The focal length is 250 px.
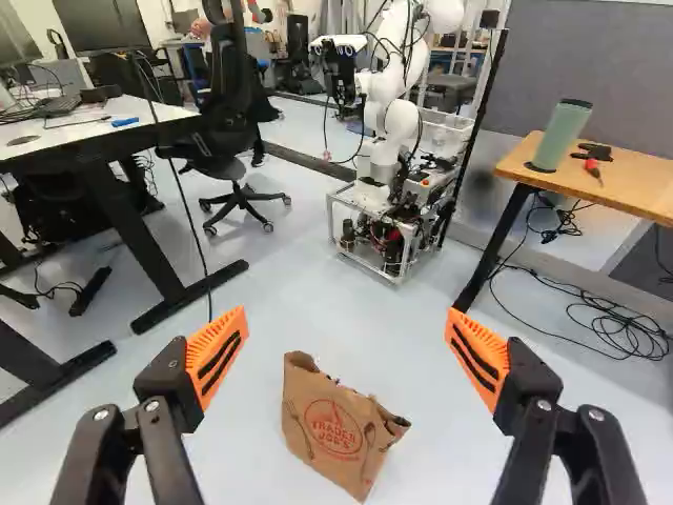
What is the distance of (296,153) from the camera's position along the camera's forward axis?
2849 millimetres

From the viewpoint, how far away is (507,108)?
1189 mm

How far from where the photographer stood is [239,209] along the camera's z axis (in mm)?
1977

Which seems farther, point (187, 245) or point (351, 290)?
point (187, 245)

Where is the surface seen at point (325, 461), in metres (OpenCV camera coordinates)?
(-0.062, 0.601, 0.751)

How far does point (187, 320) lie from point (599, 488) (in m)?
1.403

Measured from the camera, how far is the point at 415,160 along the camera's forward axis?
1285 millimetres

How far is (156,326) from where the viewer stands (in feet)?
3.798

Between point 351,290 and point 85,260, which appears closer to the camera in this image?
point 351,290

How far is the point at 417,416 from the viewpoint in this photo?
888 mm

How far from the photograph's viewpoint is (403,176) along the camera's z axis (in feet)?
3.830

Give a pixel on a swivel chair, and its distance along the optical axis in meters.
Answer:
(226, 158), 1.556 meters

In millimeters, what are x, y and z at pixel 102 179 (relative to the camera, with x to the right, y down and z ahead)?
(-748, -255, 755)

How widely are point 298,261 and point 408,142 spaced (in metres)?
0.868

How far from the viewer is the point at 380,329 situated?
115.2 cm

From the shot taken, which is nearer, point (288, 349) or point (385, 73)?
point (385, 73)

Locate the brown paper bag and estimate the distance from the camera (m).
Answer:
(339, 429), 0.698 m

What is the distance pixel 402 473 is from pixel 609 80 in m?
1.616

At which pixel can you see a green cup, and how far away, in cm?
(561, 135), 69.3 cm

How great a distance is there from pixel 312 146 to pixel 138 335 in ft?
8.659
